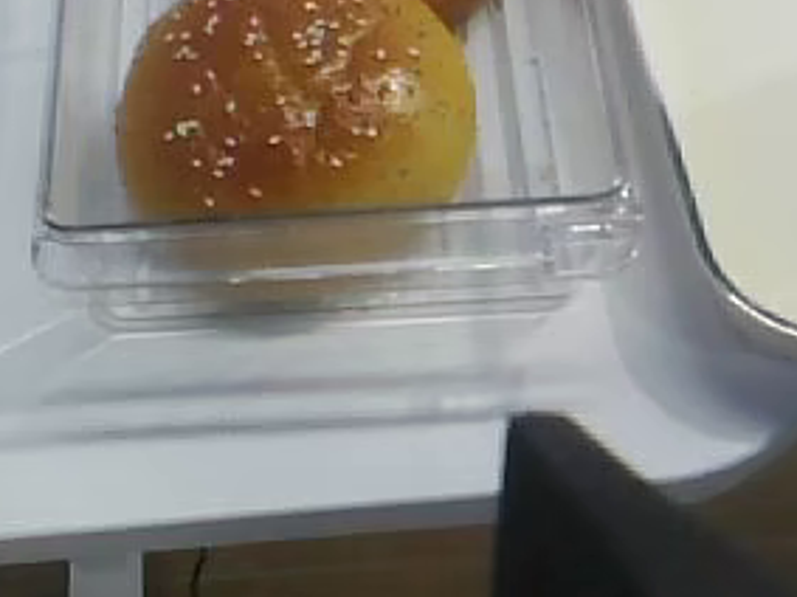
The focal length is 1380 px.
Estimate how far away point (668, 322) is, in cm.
33.7
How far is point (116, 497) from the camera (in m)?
0.330
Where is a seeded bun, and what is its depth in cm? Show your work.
Location: (302, 88)
Edge pixels: (124, 94), (468, 76)
Size in the image = sqrt((468 - 124)^2 + (94 - 76)^2) = 344 px
Actual size: about 8.6 cm
Depth = focal length * actual size / size in the image = 1380 * 8.6 / 344 = 34.5 cm
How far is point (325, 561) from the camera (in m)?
1.153
